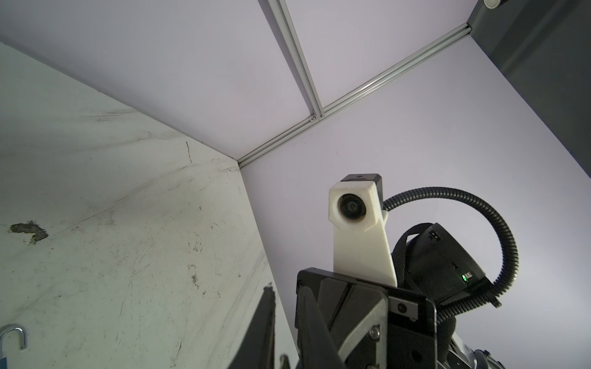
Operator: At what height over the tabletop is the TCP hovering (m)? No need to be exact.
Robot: 0.31 meters
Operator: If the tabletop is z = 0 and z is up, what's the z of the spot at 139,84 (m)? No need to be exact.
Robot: 0.05 meters
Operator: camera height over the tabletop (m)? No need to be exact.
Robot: 0.35 meters
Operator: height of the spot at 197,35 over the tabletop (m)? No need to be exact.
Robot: 0.21 meters
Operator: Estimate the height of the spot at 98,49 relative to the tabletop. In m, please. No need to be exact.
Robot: 0.06 meters
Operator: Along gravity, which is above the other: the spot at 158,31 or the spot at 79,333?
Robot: The spot at 158,31
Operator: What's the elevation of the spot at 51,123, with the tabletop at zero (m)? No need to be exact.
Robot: 0.00 meters
